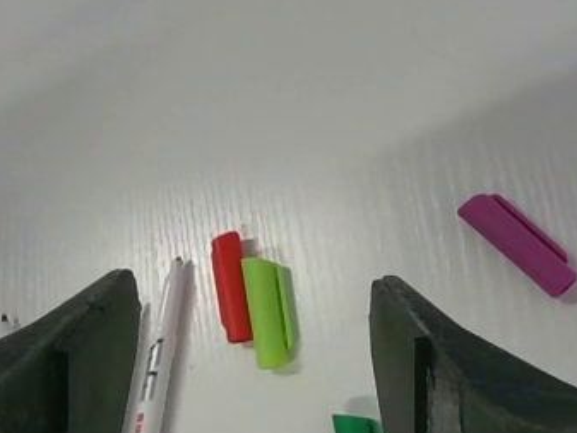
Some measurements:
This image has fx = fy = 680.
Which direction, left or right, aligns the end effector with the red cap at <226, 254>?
Left.
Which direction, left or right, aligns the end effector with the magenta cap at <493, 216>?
Right.
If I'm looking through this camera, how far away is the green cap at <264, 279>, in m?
0.252 m.
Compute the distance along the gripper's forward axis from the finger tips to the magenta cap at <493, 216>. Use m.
0.056 m.
